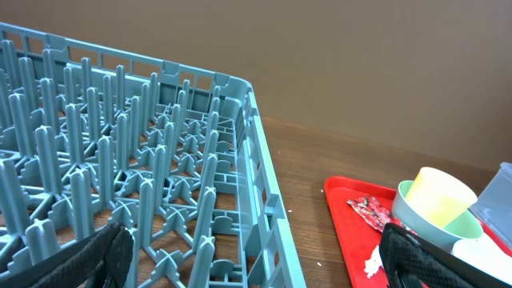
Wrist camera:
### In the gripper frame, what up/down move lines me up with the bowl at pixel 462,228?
down by 20.0 cm

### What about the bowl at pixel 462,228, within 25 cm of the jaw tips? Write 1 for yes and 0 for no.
0

